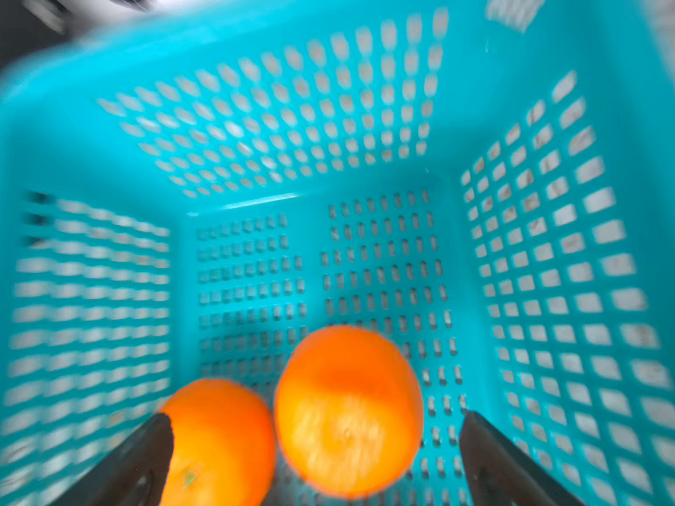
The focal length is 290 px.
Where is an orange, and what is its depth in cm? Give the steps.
Location: (347, 405)
Edge pixels: (275, 418), (422, 404)
Size in pixels = √((422 - 275)² + (418 - 404)²) = 148 px
Real size ≈ 6.8 cm
Distance from the camera = focal length × real size / size in pixels = 290 × 6.8 / 148 = 13.3 cm
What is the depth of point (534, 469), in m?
0.070
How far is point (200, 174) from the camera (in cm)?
19.3
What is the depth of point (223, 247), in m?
0.218
